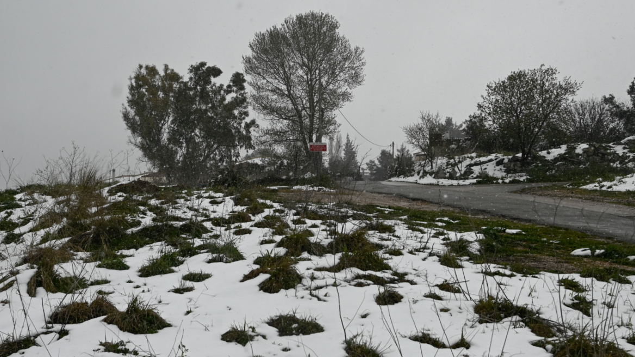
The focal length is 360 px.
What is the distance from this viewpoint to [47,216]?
5.41 metres

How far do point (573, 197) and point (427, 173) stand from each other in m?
14.7

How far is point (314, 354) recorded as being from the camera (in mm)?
2164

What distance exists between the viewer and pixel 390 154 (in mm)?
55000

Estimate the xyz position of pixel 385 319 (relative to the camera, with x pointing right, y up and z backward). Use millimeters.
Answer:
(471, -978, -2520)

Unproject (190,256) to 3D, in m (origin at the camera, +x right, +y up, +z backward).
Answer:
(-1.50, -0.92, -4.28)

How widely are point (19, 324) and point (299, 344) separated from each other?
1.92m

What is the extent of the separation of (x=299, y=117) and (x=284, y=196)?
11789 millimetres

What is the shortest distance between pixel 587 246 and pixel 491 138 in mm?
19465

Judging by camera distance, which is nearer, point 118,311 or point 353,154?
point 118,311

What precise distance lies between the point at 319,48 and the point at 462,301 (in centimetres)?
1826

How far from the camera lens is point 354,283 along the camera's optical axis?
3301 millimetres

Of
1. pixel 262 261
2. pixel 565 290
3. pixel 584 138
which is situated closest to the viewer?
pixel 565 290

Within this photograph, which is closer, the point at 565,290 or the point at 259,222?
the point at 565,290

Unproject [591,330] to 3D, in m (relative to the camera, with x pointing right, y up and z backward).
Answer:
(1.47, -0.82, -1.95)

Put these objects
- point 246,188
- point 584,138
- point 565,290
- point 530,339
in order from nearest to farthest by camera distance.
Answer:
point 530,339 < point 565,290 < point 246,188 < point 584,138

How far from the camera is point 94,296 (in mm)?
2877

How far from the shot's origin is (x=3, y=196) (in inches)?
334

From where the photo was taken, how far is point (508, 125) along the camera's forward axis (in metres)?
19.6

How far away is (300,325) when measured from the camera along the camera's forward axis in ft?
8.21

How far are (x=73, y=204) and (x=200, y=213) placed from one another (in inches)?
75.3

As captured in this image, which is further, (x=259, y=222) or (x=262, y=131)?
(x=262, y=131)

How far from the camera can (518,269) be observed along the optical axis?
3668 millimetres
